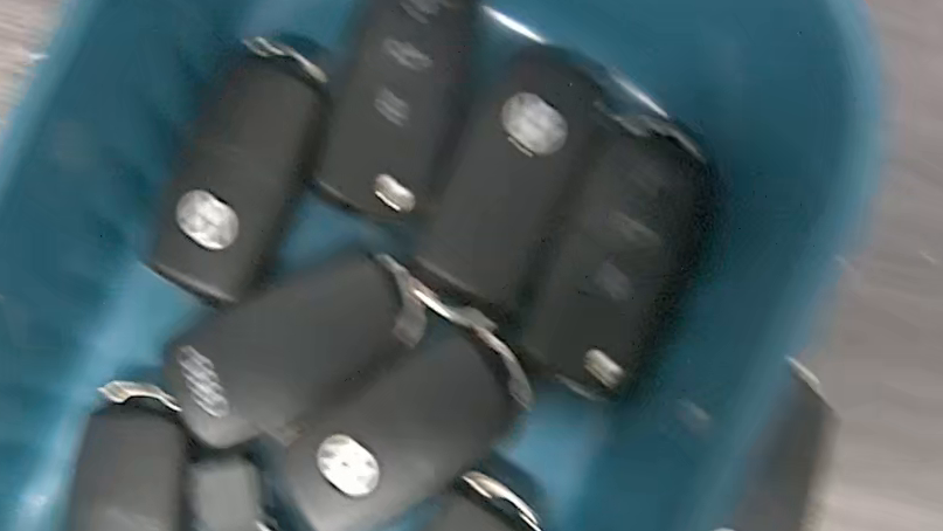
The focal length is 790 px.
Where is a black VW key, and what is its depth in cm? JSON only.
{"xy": [532, 131], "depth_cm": 20.2}
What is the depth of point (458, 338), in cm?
20.3
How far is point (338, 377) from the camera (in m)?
0.204
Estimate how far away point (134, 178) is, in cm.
19.9
